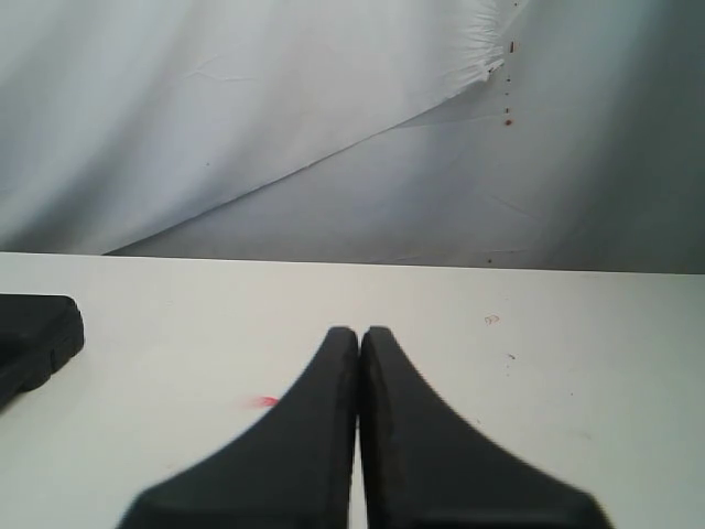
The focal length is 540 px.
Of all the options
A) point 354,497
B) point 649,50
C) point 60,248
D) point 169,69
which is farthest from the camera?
point 60,248

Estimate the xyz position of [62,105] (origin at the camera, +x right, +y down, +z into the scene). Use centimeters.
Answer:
(-50.7, -23.9, 95.9)

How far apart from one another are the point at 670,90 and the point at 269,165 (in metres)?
0.65

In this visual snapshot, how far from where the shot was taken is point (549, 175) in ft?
2.97

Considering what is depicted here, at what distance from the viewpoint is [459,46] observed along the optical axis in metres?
0.82

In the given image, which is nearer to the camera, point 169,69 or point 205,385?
point 205,385

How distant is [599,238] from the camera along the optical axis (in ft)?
3.08

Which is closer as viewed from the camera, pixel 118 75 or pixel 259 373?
pixel 259 373

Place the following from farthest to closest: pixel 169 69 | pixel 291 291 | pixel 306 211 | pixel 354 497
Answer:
pixel 306 211, pixel 169 69, pixel 291 291, pixel 354 497

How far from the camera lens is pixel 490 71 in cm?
82.2

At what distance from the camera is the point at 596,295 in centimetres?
63.0

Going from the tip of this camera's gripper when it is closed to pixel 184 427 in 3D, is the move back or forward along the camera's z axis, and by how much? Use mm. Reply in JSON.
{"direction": "forward", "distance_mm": 322}

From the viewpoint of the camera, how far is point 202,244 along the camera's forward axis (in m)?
1.06

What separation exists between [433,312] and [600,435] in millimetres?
221

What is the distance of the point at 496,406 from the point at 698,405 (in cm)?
16.4

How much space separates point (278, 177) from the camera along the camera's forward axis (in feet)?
3.17

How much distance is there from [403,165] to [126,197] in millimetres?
527

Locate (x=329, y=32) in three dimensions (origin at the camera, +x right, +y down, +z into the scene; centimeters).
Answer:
(-3.4, -32.6, 84.9)

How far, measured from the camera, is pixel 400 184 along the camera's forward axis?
948 millimetres

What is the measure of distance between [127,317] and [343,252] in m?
0.48

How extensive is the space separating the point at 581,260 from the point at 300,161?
0.52 meters

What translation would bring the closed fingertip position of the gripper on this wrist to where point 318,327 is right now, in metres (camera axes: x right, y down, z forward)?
(-0.037, 0.059, 0.462)

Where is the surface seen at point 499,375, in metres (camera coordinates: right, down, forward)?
(0.134, 0.121, 0.494)

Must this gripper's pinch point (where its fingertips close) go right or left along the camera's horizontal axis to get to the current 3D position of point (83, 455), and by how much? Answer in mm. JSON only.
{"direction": "left", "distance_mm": 206}

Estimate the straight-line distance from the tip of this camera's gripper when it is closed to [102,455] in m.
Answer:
0.37

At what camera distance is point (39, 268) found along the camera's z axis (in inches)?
29.96

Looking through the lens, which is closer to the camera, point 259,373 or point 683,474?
point 683,474
